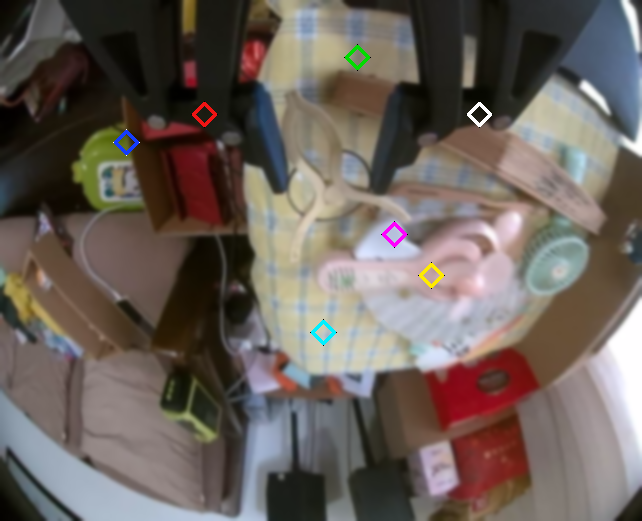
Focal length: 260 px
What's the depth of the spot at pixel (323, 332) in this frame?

275 mm

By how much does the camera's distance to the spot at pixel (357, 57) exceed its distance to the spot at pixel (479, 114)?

54 mm

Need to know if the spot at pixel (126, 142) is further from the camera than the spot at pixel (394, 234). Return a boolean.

True

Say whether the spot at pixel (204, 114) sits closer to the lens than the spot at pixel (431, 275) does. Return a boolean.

True

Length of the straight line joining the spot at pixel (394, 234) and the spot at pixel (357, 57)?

122 mm

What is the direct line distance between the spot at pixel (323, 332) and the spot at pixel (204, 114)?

248 mm

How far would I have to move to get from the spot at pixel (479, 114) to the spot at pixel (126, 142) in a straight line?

586 mm

